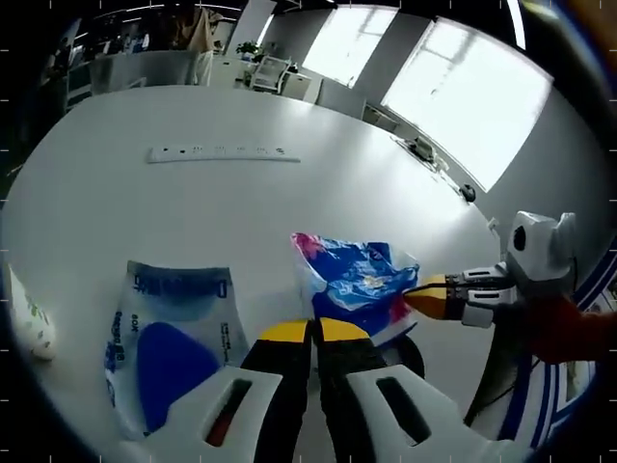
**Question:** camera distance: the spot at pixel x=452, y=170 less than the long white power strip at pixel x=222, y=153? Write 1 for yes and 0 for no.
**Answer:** 0

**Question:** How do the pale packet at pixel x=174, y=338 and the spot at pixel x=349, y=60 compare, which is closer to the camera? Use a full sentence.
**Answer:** When the pale packet at pixel x=174, y=338 and the spot at pixel x=349, y=60 are compared by distance to the camera, the closer is the pale packet at pixel x=174, y=338.

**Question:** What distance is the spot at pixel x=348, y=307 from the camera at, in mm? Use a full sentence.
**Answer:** The z-distance from the camera to the spot at pixel x=348, y=307 is 129 millimetres.

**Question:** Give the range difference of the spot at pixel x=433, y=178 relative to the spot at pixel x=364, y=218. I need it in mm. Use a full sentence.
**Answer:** Taking the spot at pixel x=364, y=218 as the reference, the spot at pixel x=433, y=178 is farther away by 572 millimetres.

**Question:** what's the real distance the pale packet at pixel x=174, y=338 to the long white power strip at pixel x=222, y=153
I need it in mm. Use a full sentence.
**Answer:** A string stretched from the pale packet at pixel x=174, y=338 to the long white power strip at pixel x=222, y=153 would measure 292 millimetres.

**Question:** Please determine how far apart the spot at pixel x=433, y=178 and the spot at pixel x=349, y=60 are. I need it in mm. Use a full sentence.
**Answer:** Measured in 3D, the distance from the spot at pixel x=433, y=178 to the spot at pixel x=349, y=60 is 2942 millimetres.

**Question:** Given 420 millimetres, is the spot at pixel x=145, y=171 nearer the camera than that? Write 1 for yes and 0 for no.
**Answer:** 1

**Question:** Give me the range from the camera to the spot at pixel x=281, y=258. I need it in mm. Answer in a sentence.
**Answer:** The camera's distance to the spot at pixel x=281, y=258 comes out to 221 millimetres.

